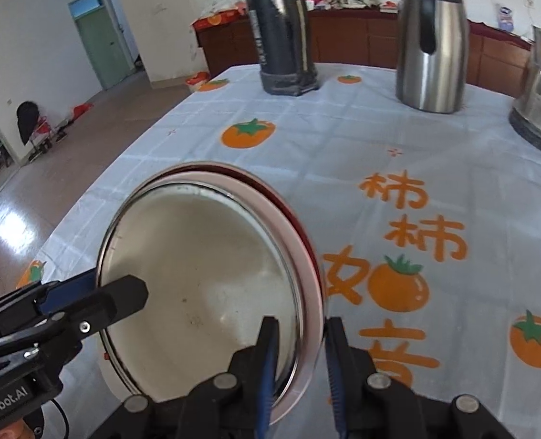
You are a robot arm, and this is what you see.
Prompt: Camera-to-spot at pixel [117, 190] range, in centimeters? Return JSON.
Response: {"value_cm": 45.2}

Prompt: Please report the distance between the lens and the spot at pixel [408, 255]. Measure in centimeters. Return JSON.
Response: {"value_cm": 25.4}

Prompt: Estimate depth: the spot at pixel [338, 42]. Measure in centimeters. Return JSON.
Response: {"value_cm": 185.1}

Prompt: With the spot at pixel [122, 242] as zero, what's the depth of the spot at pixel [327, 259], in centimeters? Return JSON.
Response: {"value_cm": 14.1}

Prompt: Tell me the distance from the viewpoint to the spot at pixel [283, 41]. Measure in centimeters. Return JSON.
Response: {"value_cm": 47.0}

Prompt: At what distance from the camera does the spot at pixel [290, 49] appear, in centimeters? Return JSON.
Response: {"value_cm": 47.9}

